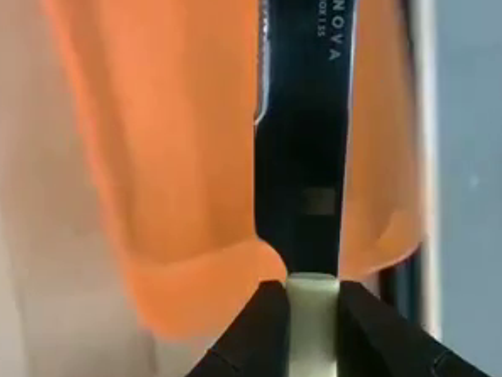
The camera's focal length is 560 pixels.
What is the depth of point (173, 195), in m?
0.264
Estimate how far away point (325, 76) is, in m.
0.094
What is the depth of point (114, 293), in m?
0.260
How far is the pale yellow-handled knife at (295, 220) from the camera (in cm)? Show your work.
True size ~ 1.5 cm
Edge pixels: (256, 219), (340, 222)
Apparent size = sqrt((340 - 256)**2 + (222 - 219)**2) = 84 px
Depth = focal length * true size / apparent size = 560 * 1.5 / 84 = 10.0 cm
